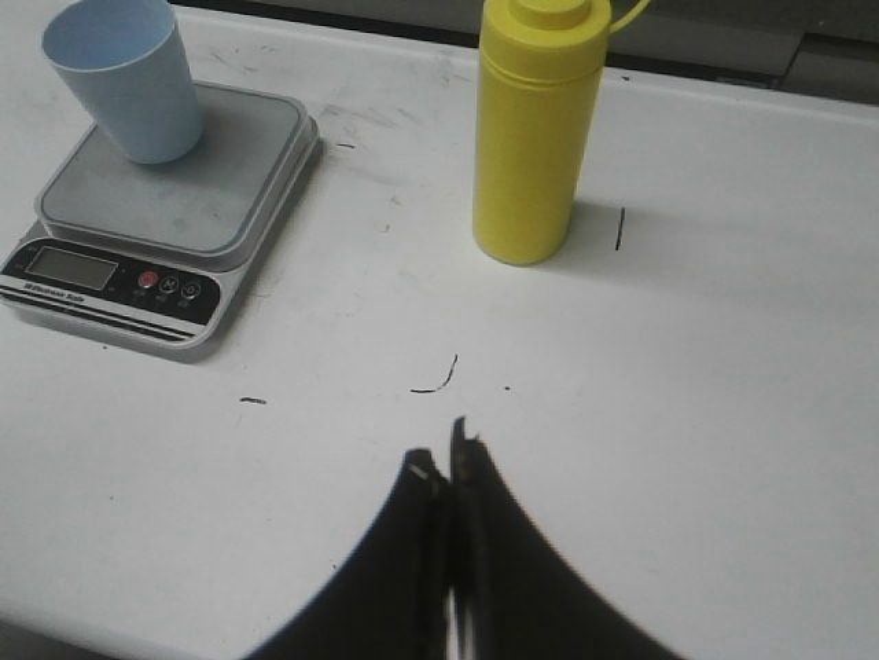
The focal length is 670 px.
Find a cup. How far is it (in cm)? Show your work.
Position in the image: (160, 116)
Edges: (75, 94), (186, 63)
Size in pixels = √((186 - 75)² + (94 - 63)²) = 115 px
Actual size ≈ 6.4 cm
Depth = focal length × actual size / size in pixels = 670 × 6.4 / 115 = 37.3 cm
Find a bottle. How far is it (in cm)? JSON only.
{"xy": [541, 47], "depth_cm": 30.8}
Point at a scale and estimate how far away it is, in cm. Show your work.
Position in the image: (139, 257)
Edges: (90, 337), (229, 88)
Size in pixels = √((229 - 90)² + (337 - 88)²) = 285 px
Actual size ≈ 19.6 cm
Depth = focal length × actual size / size in pixels = 670 × 19.6 / 285 = 46.1 cm
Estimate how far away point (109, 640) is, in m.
0.327
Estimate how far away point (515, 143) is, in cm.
35.6
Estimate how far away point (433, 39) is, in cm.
57.9
